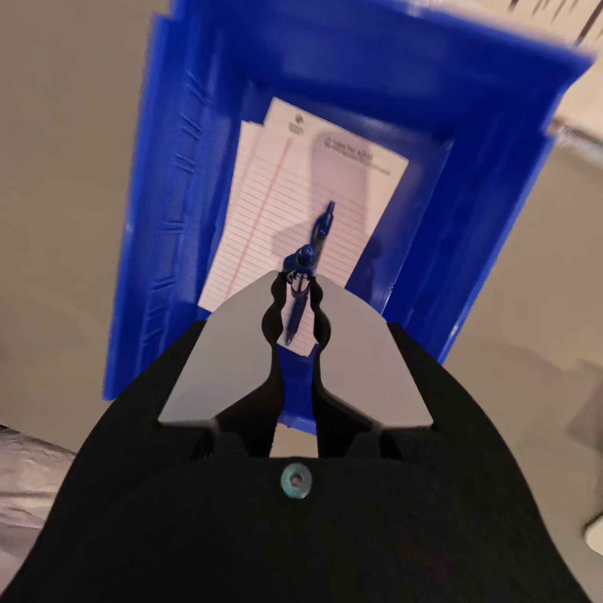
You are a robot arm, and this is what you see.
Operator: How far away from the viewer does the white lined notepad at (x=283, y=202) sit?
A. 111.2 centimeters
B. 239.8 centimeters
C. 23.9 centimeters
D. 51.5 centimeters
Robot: C
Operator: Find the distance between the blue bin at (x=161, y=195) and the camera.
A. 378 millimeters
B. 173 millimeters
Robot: B
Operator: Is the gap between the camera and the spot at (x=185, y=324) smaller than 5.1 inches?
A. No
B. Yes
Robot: A
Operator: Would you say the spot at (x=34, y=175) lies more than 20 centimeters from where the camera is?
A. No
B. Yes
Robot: B
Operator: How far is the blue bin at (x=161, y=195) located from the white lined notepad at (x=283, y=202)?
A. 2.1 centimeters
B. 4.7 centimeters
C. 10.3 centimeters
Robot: C
